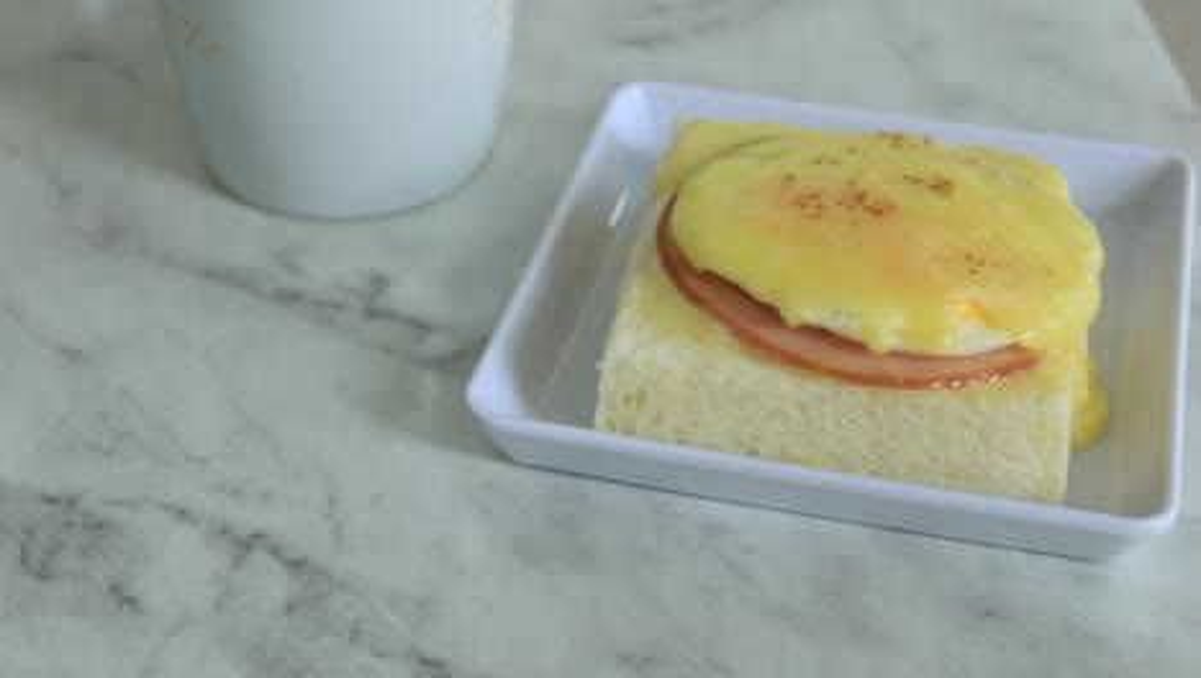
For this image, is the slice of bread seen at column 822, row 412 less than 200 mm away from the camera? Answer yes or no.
no
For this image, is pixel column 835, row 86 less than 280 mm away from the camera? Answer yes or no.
no
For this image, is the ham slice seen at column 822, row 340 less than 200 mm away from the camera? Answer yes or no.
no
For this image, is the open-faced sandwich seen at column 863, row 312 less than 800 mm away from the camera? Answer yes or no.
yes
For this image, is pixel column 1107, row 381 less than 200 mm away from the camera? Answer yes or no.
no
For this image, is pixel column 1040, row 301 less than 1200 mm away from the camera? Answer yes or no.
yes
